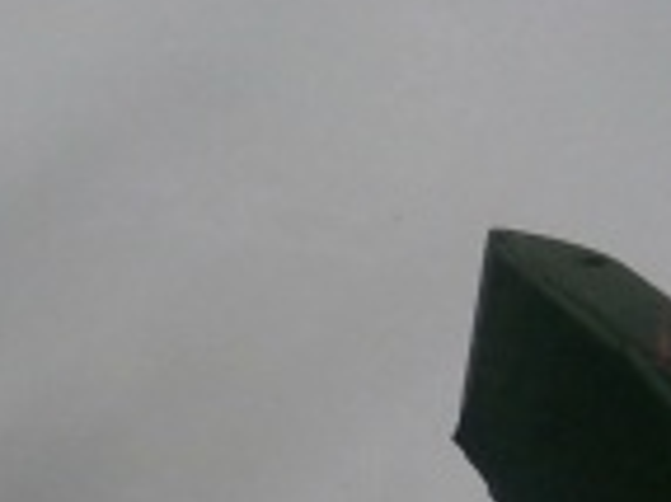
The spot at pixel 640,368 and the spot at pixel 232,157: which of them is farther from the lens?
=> The spot at pixel 232,157.
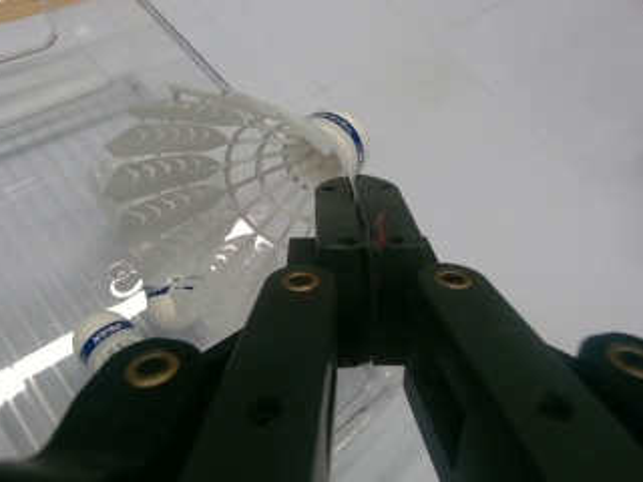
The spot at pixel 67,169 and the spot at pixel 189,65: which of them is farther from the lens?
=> The spot at pixel 189,65.
